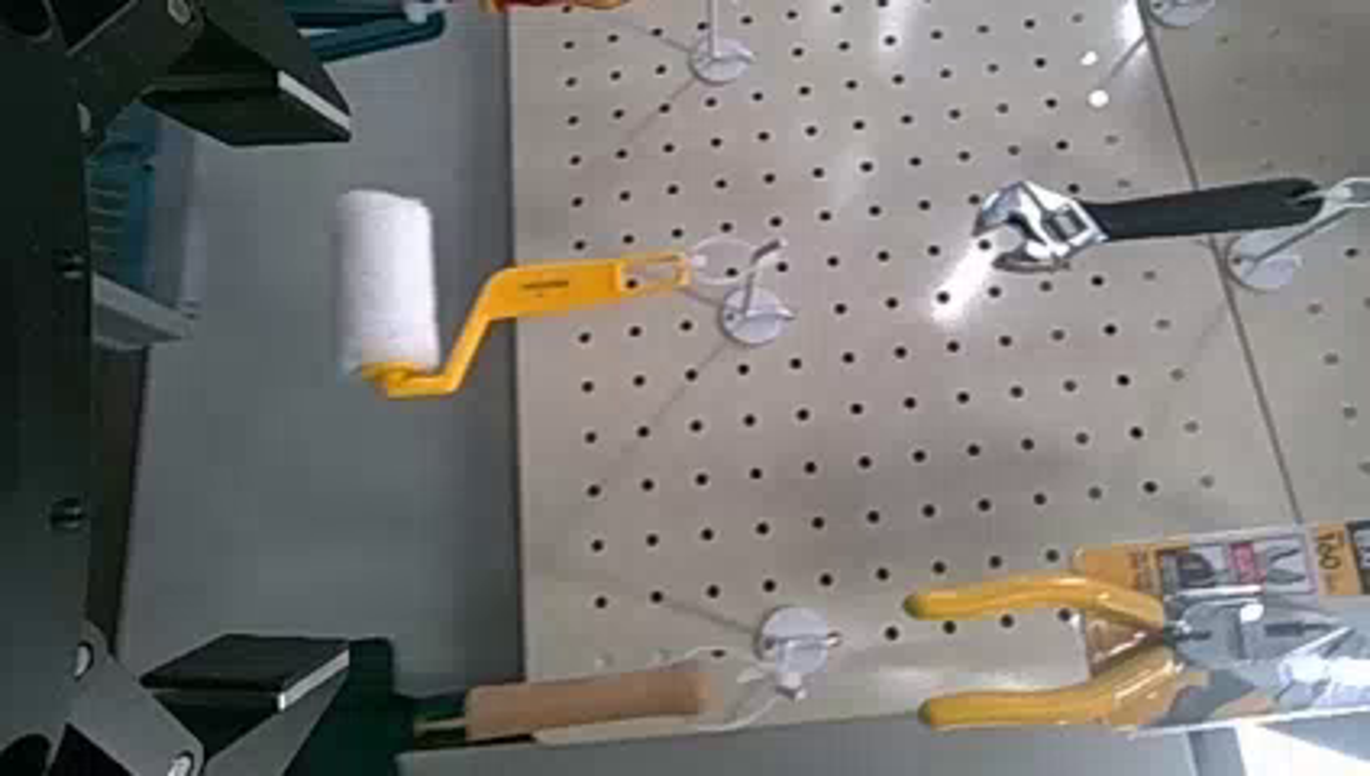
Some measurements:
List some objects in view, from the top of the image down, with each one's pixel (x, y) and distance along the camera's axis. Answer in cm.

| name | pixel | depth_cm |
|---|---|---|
| white pegboard hook | [718, 59] | 43.7 |
| adjustable wrench | [1054, 227] | 30.0 |
| white pegboard hook | [1264, 260] | 38.3 |
| yellow paint roller | [386, 279] | 29.5 |
| white pegboard hook | [751, 315] | 38.8 |
| yellow handled pliers | [1206, 632] | 26.4 |
| white pegboard hook | [793, 645] | 34.8 |
| wooden handle tool | [492, 712] | 25.2 |

